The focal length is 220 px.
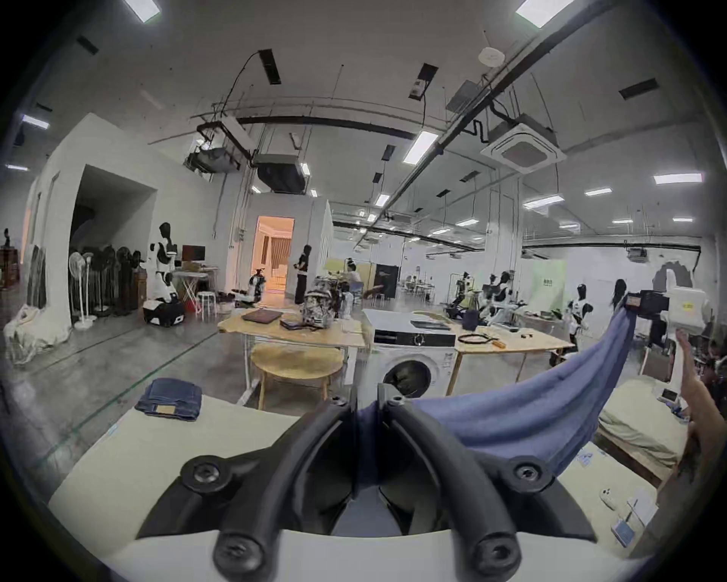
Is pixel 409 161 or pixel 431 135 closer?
pixel 431 135

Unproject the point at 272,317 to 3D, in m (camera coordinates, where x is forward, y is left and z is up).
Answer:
(1.518, 0.688, -0.192)

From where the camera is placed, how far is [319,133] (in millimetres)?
5519

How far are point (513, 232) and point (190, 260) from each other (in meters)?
8.987

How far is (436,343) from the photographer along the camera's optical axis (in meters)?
1.344

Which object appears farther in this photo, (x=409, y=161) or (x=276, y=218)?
(x=276, y=218)

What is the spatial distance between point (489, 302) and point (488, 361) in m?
1.798

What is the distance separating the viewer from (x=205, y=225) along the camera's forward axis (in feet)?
14.693

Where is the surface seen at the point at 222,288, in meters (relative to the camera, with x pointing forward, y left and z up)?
(4.906, 3.709, 0.072)

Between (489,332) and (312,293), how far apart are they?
67.79 inches

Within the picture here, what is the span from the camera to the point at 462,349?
139.6cm

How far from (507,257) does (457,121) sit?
186.64 inches

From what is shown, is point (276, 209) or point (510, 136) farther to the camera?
point (276, 209)

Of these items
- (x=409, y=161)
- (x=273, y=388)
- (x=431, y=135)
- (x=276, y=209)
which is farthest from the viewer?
(x=276, y=209)

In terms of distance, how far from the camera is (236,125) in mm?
2509

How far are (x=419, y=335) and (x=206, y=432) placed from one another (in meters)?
1.234

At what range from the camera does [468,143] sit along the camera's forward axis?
4855mm

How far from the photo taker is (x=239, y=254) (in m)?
5.463

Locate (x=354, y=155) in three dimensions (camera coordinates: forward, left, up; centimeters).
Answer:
(669.4, 31.5, 485.4)

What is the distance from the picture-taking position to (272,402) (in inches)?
60.04

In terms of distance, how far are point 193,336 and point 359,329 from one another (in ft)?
8.079

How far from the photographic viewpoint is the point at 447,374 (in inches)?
55.00

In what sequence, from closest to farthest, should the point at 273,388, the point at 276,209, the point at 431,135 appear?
the point at 273,388 < the point at 431,135 < the point at 276,209
